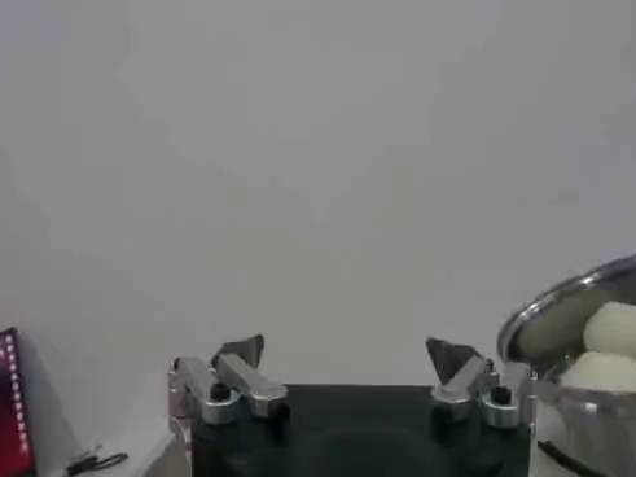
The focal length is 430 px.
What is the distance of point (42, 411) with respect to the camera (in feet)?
2.476

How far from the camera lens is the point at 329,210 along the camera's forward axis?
0.654 meters

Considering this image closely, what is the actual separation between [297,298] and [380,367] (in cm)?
16.9

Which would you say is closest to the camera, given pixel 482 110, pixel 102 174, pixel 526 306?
pixel 526 306

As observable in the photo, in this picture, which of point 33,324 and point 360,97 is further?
point 33,324

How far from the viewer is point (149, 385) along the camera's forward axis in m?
0.721

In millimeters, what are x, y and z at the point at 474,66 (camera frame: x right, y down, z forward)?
(228, -249, 613)

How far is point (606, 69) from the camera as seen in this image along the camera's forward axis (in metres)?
0.591

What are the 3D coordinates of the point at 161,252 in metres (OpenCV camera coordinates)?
(-0.253, 0.022, 0.696)

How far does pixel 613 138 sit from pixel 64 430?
1.003 m

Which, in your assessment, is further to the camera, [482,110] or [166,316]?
[166,316]

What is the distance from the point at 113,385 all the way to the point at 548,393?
0.685m

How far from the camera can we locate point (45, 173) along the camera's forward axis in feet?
2.342

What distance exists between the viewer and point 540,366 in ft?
1.412

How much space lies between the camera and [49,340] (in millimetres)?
741

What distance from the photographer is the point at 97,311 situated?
722 millimetres

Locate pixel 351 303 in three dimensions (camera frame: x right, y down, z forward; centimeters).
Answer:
(5.3, 10.2, 66.4)

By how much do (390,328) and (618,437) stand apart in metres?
0.408

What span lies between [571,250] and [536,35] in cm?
31.4

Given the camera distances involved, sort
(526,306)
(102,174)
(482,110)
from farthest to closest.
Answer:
(102,174) > (482,110) > (526,306)

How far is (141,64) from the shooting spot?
67.3cm

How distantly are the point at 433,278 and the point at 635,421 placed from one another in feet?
1.315
